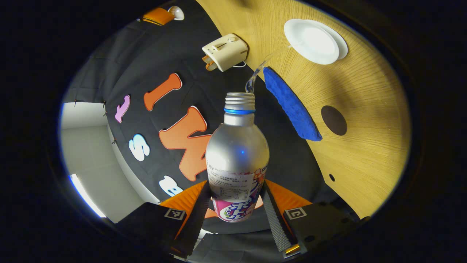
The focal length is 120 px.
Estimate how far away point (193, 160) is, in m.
0.53
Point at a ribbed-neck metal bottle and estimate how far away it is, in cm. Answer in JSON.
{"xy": [237, 150], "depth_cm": 8.3}
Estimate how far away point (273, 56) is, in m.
0.25
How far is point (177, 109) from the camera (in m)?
0.53
